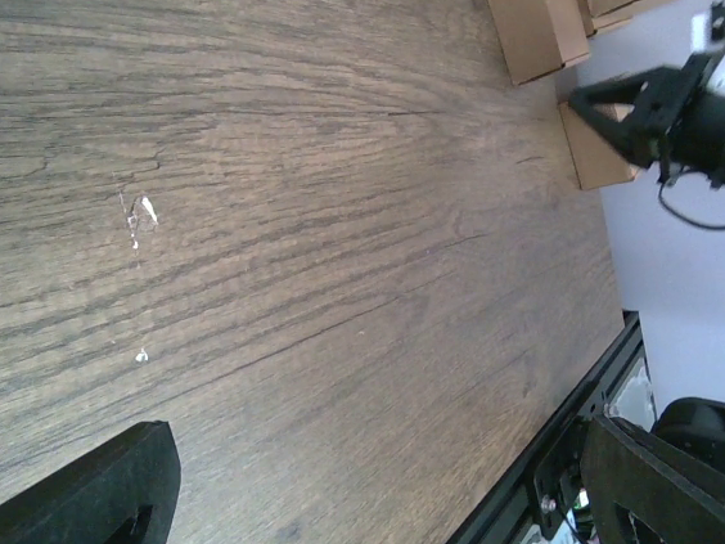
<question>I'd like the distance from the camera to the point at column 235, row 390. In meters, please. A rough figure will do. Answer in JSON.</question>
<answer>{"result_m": 0.25}</answer>
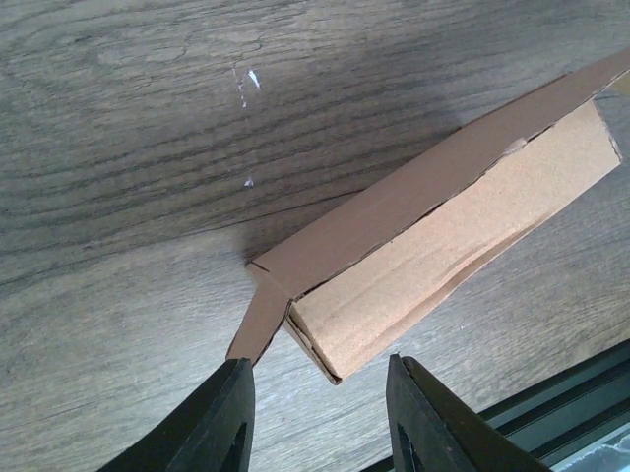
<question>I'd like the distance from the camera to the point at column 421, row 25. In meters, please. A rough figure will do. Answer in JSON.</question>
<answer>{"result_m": 0.26}</answer>
